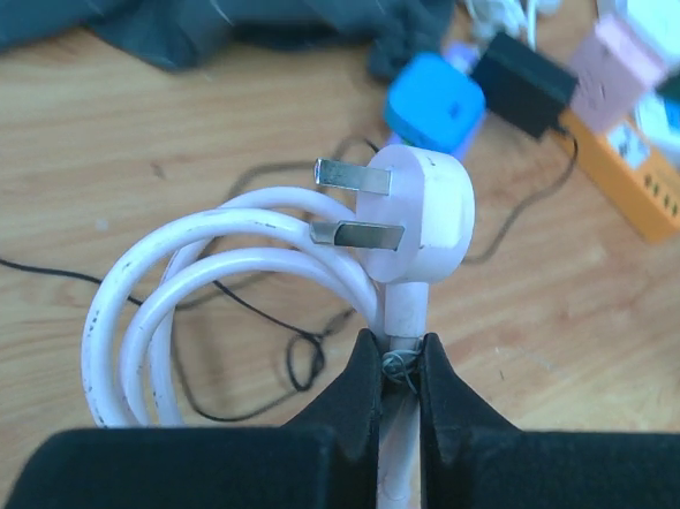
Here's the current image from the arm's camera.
[request] If a robot misplaced the black plug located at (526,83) onto the socket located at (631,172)'s location, which direction in the image fixes it, left or right?
[reply] left
[request] In a frame centered on the socket with image x pointing right, is the x coordinate of the black plug negative or positive?
[reply] negative
